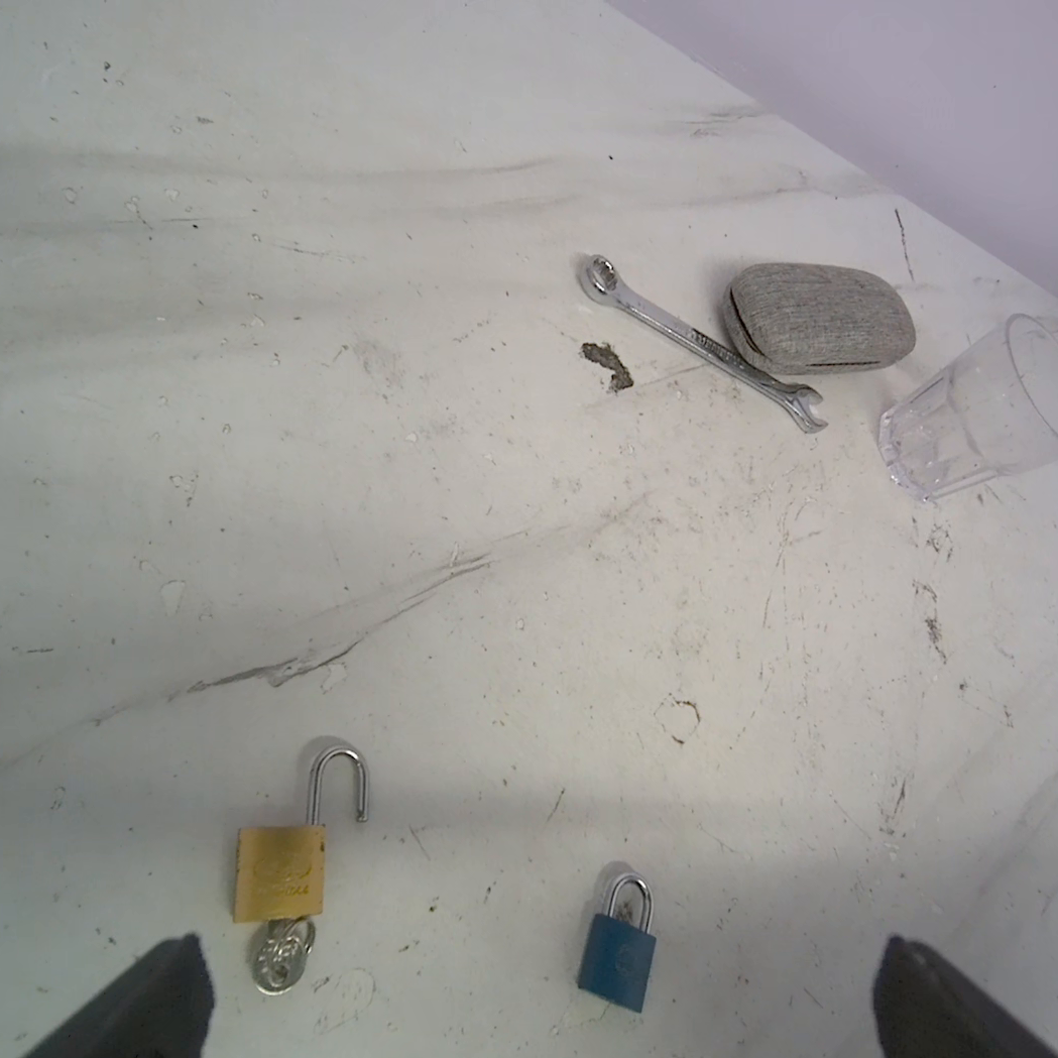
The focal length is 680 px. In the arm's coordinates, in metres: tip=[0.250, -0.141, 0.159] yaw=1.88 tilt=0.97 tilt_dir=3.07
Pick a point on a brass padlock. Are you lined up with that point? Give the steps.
Brass padlock: pixel (281, 854)
Going straight down, the gripper lands at: (317, 950)
Gap right in the picture: about -0.015 m
Gap up in the picture: about 0.024 m
Picture right, in the arm's axes = (cos(yaw), sin(yaw)) = (cos(1.88), sin(1.88)) = (-0.304, 0.953)
Picture up, in the arm's axes = (-sin(yaw), cos(yaw)) = (-0.953, -0.304)
Move = gap right * picture right + gap up * picture up = -0.015 * (-0.304, 0.953) + 0.024 * (-0.953, -0.304) = (-0.018, -0.022) m
Goal = tip + move = (0.250, -0.141) + (-0.018, -0.022) = (0.232, -0.163) m
Length of the move = sqrt((-0.018)^2 + (-0.022)^2) = 0.028 m
Lined up (within 0.02 m)? 0.028 >= 0.02, so no
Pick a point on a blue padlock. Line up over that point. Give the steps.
Blue padlock: pixel (617, 955)
Going straight down, the gripper lands at: (317, 950)
Gap right in the picture: about 0.103 m
Gap up in the picture: about -0.004 m
Picture right, in the arm's axes = (cos(yaw), sin(yaw)) = (cos(1.88), sin(1.88)) = (-0.304, 0.953)
Picture up, in the arm's axes = (-sin(yaw), cos(yaw)) = (-0.953, -0.304)
Move = gap right * picture right + gap up * picture up = 0.103 * (-0.304, 0.953) + (-0.004) * (-0.953, -0.304) = (-0.028, 0.099) m
Goal = tip + move = (0.250, -0.141) + (-0.028, 0.099) = (0.222, -0.042) m
Length of the move = sqrt((-0.028)^2 + 0.099^2) = 0.103 m
Lined up to begin with (within 0.02 m)? 0.103 >= 0.02, so no
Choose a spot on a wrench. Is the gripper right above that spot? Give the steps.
Wrench: pixel (604, 287)
Going straight down, the gripper lands at: (317, 950)
Gap right in the picture: about 0.106 m
Gap up in the picture: about 0.288 m
Picture right, in the arm's axes = (cos(yaw), sin(yaw)) = (cos(1.88), sin(1.88)) = (-0.304, 0.953)
Picture up, in the arm's axes = (-sin(yaw), cos(yaw)) = (-0.953, -0.304)
Move = gap right * picture right + gap up * picture up = 0.106 * (-0.304, 0.953) + 0.288 * (-0.953, -0.304) = (-0.307, 0.013) m
Goal = tip + move = (0.250, -0.141) + (-0.307, 0.013) = (-0.057, -0.128) m
Length of the move = sqrt((-0.307)^2 + 0.013^2) = 0.307 m
Lined up (within 0.02 m)? 0.307 >= 0.02, so no
